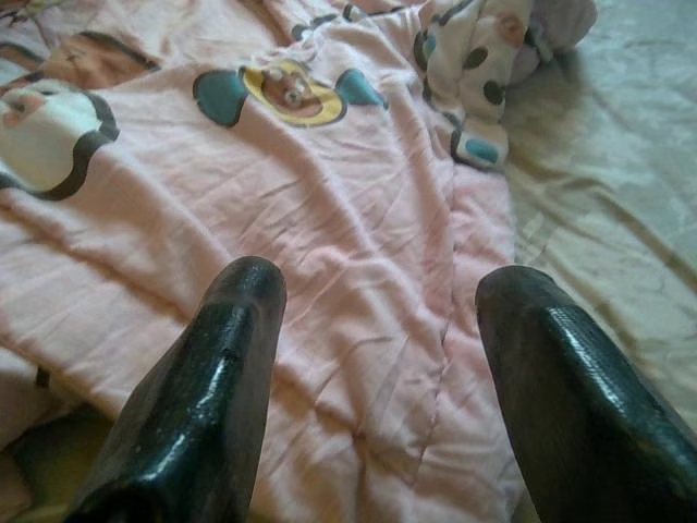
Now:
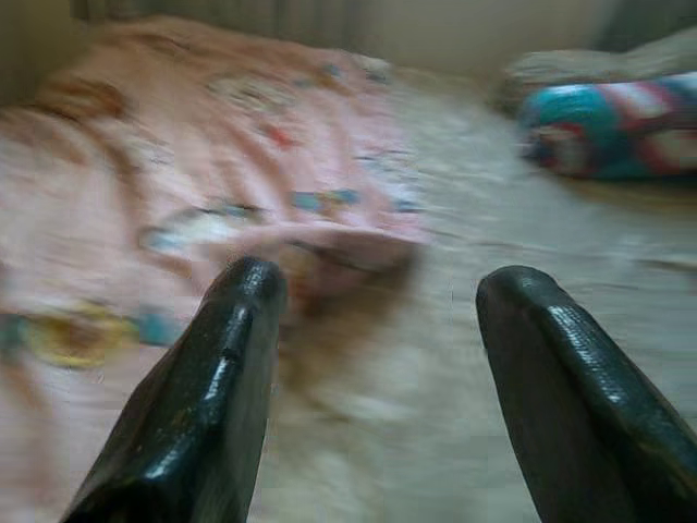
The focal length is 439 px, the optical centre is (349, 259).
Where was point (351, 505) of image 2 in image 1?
[647, 248]
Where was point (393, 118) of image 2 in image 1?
out of view
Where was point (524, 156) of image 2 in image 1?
out of view
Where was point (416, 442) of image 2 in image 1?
[675, 200]
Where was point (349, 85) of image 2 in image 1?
out of view
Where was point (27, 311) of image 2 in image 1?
[235, 71]
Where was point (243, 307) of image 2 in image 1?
on the gripper
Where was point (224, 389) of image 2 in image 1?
on the gripper
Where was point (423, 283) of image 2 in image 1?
[596, 75]
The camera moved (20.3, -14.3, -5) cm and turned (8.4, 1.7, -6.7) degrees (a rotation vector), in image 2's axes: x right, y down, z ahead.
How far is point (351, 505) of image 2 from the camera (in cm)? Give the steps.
Match in image 1: (647, 248)
Lens distortion: small
With the camera's turn undone = (647, 248) rotated by (-8.4, -1.7, 6.7) degrees = (628, 346)
Shift in x = 628 - 351 = 277 px
Pixels from centre = 628 - 349 = 279 px
Depth = (focal length · move right - pixels from centre · move ahead) / shift = (439 · 20.3 - 279 · (-5)) / 277 = (8911.7 - (-1395)) / 277 = 10306.7 / 277 = 37.2 cm
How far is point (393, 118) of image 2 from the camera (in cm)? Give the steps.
Match in image 1: out of view, so can't triangulate
Depth by eye ≈ 101.2 cm
